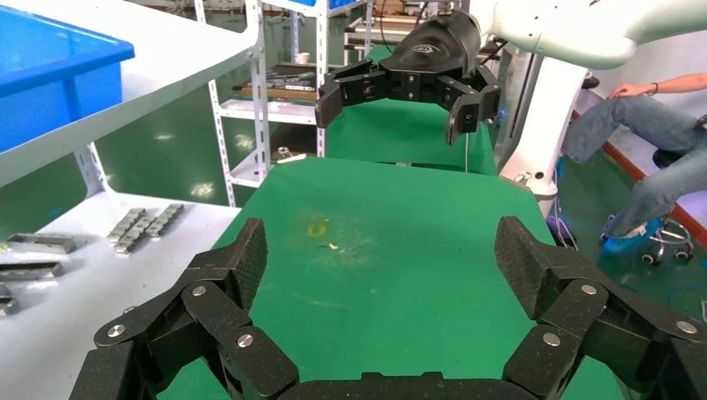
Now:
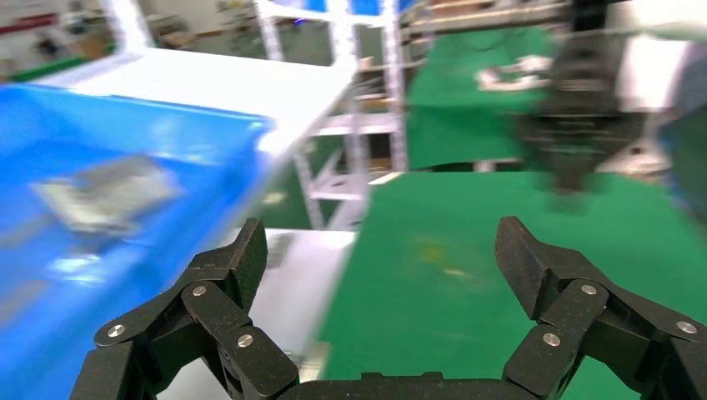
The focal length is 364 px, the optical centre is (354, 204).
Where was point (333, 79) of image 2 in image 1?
[236, 44]
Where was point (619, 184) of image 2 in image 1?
[499, 186]
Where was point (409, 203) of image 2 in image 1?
[308, 183]
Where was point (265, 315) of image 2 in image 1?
[138, 282]
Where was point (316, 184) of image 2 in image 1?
[234, 170]
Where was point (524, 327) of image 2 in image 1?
[387, 298]
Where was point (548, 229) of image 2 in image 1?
[430, 217]
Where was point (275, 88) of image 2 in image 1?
[171, 41]
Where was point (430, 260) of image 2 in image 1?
[314, 235]
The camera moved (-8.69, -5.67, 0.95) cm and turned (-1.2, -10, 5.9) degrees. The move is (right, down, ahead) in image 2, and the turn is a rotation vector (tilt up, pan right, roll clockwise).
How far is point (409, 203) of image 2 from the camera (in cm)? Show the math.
Match in image 1: (308, 183)
Lens distortion: small
Without the rotation = (308, 183) rotated by (1.2, 10, -5.9) degrees = (369, 177)
Parallax in x = 369 − 409 = -40 px
Pixels from centre = 369 − 354 = 15 px
Depth = (focal length × move right − pixels from centre × move ahead) ÷ parallax = (364 × (-8.69) − 15 × 0.95) ÷ (-40) = (-3163.16 − 14.25) ÷ (-40) = -3177.41 ÷ (-40) = 79.4 cm
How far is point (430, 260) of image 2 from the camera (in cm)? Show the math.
Match in image 1: (314, 235)
Lens distortion: small
Without the rotation = (314, 235) rotated by (1.2, 10, -5.9) degrees = (381, 228)
Parallax in x = 381 − 430 = -49 px
Pixels from centre = 381 − 354 = 27 px
Depth = (focal length × move right − pixels from centre × move ahead) ÷ parallax = (364 × (-8.69) − 27 × 0.95) ÷ (-49) = (-3163.16 − 25.65) ÷ (-49) = -3188.81 ÷ (-49) = 65.1 cm
